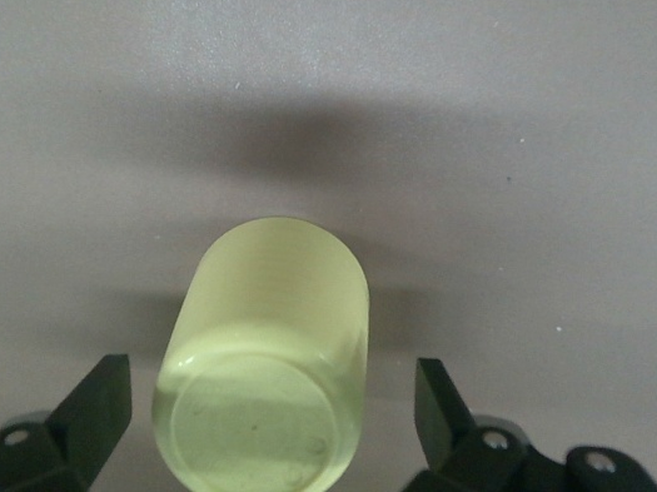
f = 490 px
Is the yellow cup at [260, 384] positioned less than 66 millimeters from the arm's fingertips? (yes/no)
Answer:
Yes
